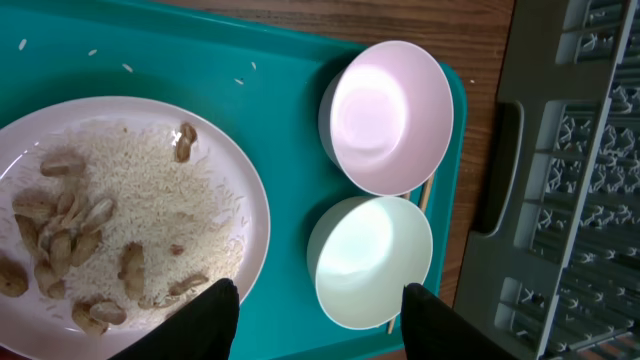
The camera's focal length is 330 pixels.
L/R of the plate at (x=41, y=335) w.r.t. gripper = Left
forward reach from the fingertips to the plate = 71 mm
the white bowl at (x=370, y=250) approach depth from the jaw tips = 191 mm
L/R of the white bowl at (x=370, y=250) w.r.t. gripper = Right
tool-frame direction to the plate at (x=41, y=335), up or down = Down
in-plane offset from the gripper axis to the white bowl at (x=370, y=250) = Right 50 mm, down 133 mm
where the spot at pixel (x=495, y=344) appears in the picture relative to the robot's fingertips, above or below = Below
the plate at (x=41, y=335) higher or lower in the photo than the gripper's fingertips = Lower
